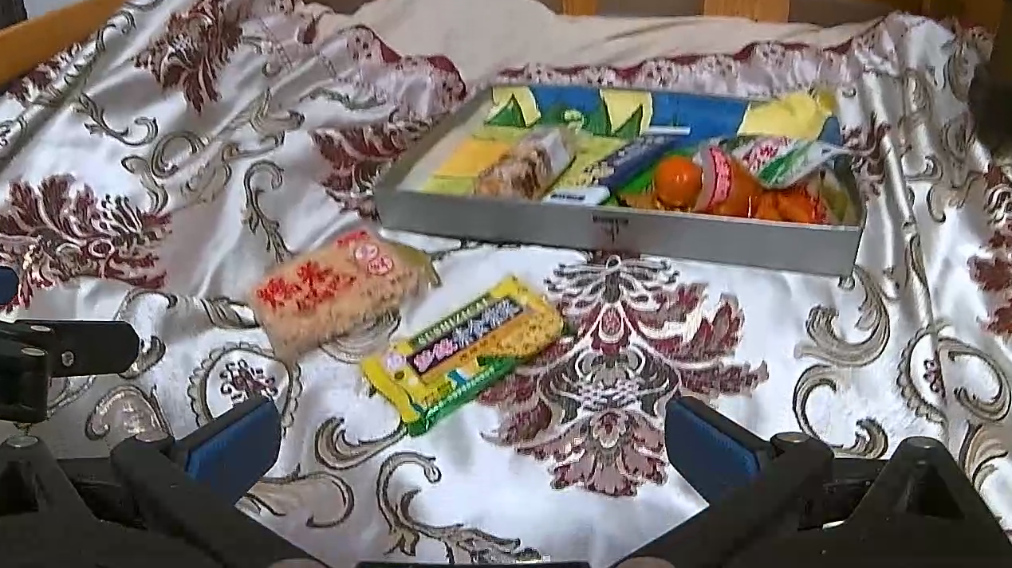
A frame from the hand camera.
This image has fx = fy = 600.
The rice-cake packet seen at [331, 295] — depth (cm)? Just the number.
34.6
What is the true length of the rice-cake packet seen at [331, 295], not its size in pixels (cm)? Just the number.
10.8
